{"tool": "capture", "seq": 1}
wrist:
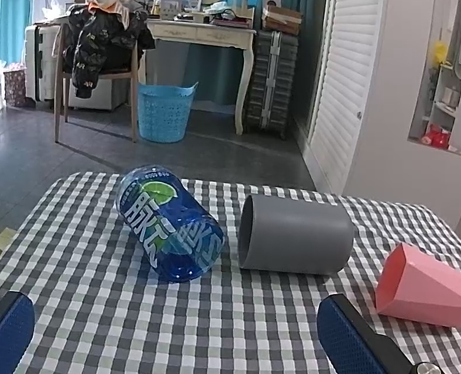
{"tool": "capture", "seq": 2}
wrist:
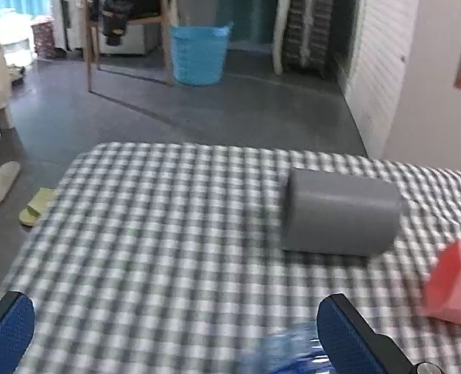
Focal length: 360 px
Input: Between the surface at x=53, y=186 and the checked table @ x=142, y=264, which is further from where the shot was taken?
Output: The surface at x=53, y=186
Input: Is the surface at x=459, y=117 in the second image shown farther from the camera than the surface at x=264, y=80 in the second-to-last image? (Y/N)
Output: N
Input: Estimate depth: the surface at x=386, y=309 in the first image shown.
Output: 29.2cm
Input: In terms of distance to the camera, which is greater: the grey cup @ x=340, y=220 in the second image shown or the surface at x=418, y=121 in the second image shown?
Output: The surface at x=418, y=121 in the second image shown
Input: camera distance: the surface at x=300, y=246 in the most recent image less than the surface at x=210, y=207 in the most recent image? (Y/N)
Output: Y
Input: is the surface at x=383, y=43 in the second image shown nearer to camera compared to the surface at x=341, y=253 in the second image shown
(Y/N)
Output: N
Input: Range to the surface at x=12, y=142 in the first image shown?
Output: 180.9cm
